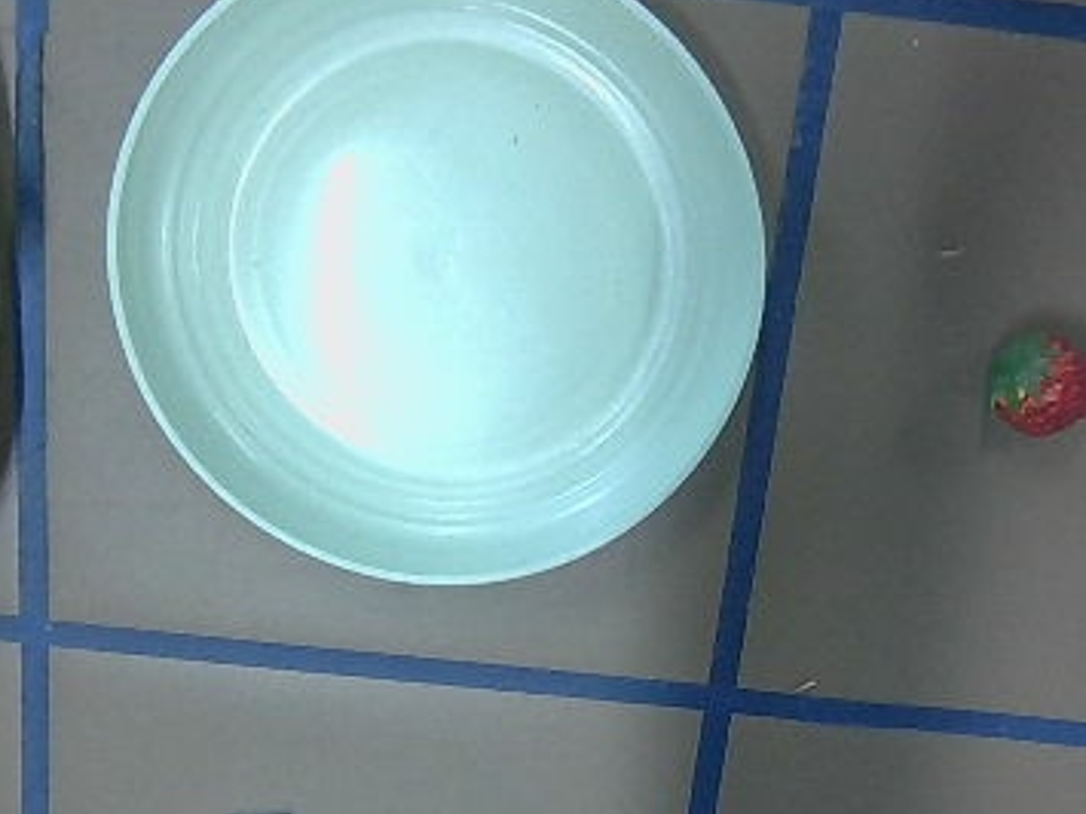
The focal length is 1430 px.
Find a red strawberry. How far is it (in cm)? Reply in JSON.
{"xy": [1038, 374], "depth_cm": 44.0}
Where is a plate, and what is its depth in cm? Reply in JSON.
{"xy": [438, 218], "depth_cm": 44.2}
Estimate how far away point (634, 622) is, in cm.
49.3
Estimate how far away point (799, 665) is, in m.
0.499
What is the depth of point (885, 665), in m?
0.499
